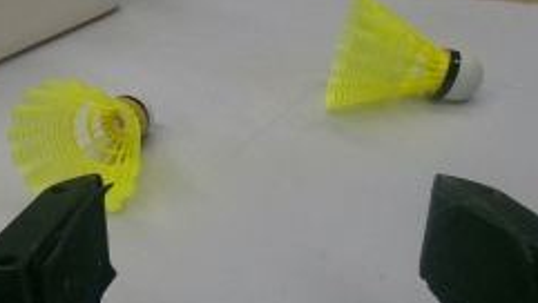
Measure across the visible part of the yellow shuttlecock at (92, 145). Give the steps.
Actual span ≈ 5.8 cm
Opposite edges: (12, 126), (138, 156)
Apparent span = √((138 - 12)² + (156 - 126)²) = 130 px
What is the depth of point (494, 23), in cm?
35.6
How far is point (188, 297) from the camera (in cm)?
18.2
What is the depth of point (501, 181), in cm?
21.4
